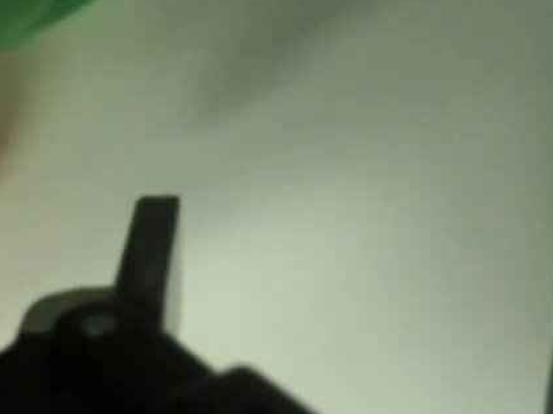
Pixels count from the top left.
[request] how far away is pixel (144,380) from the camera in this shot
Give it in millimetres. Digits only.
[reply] 104
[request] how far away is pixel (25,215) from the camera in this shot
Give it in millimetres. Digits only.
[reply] 201
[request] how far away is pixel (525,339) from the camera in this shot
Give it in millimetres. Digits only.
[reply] 221
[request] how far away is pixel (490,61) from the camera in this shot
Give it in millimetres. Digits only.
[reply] 194
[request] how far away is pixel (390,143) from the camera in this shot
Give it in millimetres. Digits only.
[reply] 200
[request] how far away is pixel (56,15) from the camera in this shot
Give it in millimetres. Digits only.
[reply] 155
